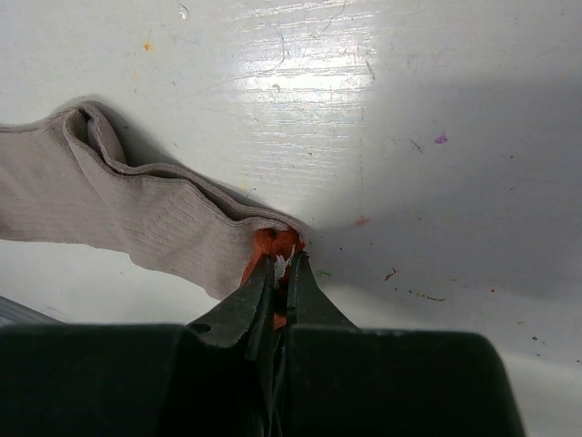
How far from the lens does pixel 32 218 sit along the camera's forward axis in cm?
23.1

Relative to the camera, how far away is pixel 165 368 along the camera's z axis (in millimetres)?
32

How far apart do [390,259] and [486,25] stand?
0.265 feet

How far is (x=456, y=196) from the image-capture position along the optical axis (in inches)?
4.11

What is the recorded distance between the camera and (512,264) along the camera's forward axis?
112 millimetres

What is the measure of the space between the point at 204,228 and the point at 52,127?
79 millimetres

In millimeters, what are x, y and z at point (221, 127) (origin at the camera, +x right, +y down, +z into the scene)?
(-27, -31, 125)

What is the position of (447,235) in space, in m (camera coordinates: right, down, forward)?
(0.048, 0.006, 0.115)

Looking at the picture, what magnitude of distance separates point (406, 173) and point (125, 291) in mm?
251

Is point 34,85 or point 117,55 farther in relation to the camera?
point 34,85

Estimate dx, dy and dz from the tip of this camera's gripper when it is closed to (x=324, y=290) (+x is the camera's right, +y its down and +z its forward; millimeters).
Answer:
(17, 15, 14)

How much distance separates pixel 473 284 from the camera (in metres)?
0.124

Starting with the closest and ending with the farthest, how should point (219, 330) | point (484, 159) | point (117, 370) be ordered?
point (117, 370) → point (219, 330) → point (484, 159)

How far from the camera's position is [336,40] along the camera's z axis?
90 mm

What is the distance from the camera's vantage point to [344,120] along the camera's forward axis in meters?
0.104

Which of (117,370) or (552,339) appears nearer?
(117,370)

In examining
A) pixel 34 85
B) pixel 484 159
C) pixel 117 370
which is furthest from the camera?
pixel 34 85

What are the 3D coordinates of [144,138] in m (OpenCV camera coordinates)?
(-0.063, -0.032, 0.146)

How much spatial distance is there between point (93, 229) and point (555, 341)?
0.232 meters

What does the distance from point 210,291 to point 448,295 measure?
118 mm

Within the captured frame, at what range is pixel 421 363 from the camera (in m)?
0.031

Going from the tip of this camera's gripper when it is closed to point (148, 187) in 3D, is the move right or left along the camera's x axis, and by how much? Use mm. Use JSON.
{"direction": "left", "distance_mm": 59}

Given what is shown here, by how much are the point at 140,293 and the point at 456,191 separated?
241mm

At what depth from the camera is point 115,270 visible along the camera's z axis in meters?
0.258

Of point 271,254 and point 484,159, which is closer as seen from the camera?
point 484,159

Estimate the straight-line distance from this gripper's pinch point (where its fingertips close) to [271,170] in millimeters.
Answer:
41

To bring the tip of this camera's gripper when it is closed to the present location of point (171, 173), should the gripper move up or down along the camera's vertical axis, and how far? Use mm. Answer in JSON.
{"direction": "up", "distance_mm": 36}
